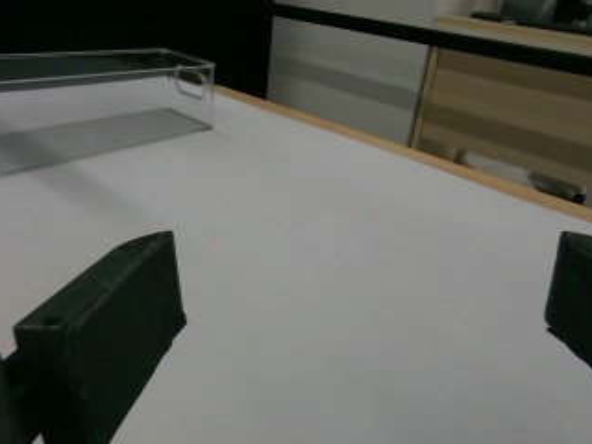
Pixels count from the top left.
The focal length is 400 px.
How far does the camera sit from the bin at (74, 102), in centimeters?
36.3cm.
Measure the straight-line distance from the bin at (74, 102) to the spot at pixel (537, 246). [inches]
16.1in.
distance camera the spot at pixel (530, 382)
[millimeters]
197mm.
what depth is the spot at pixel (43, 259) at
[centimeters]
25.6cm.
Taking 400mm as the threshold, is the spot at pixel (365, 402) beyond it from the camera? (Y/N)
N.
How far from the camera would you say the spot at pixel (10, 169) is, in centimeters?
34.6cm.
